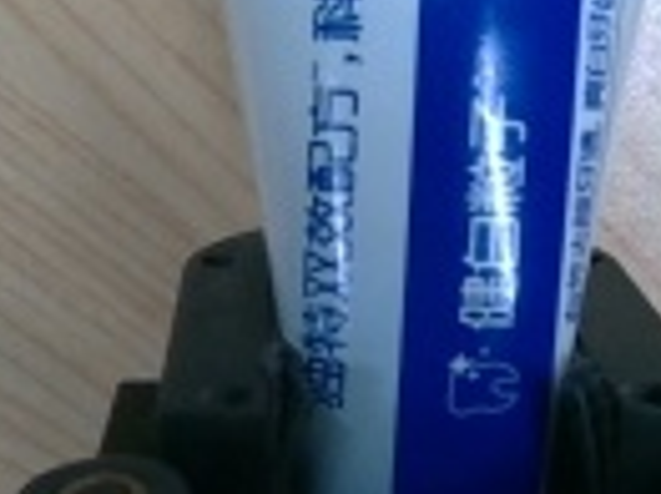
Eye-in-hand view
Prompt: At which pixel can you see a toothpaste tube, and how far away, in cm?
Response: column 441, row 32, 7.1 cm

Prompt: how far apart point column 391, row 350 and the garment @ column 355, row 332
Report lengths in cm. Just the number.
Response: not in view

